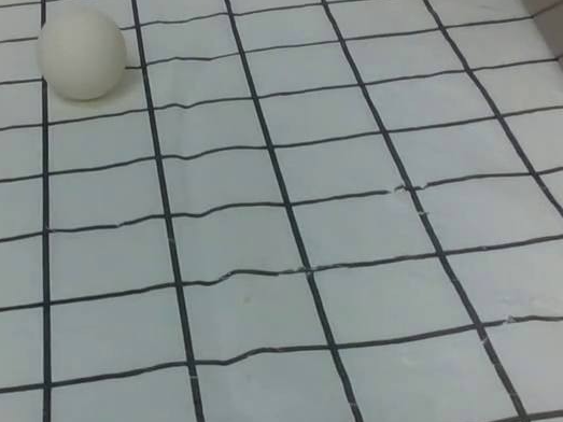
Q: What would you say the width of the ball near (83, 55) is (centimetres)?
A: 3.9cm
